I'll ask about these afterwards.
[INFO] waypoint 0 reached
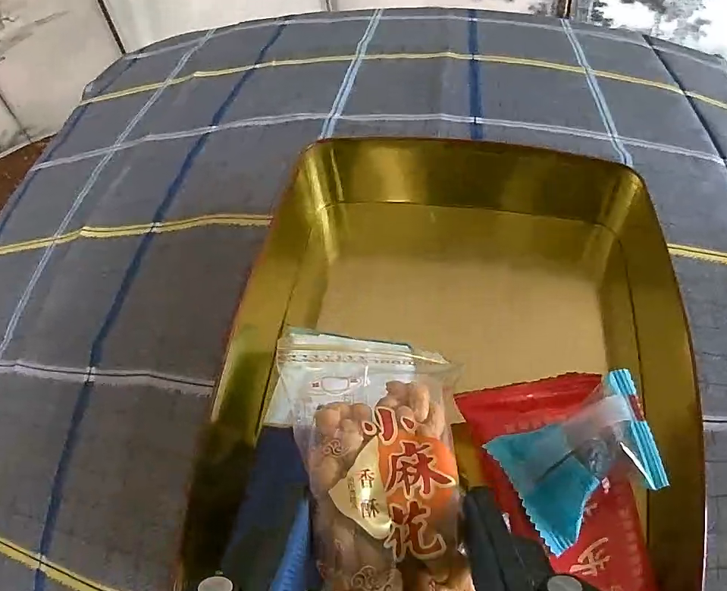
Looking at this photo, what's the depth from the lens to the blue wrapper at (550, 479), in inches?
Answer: Approx. 5.0 inches
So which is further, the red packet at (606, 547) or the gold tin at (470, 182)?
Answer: The gold tin
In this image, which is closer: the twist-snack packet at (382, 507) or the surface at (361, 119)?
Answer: The twist-snack packet at (382, 507)
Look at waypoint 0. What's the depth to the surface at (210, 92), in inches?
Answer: Approx. 15.5 inches
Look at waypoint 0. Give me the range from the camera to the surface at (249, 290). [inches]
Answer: Approx. 7.2 inches
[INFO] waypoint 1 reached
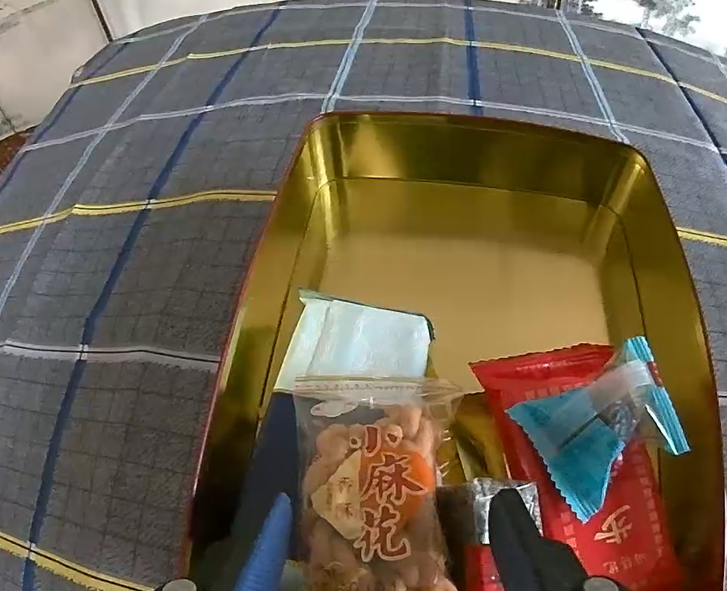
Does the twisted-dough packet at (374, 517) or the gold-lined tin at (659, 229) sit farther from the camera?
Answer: The gold-lined tin
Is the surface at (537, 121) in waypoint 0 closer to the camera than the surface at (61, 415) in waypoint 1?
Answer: No
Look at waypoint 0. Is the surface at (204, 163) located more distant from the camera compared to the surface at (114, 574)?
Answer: Yes
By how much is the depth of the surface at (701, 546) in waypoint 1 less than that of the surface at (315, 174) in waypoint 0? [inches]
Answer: 5.2 inches
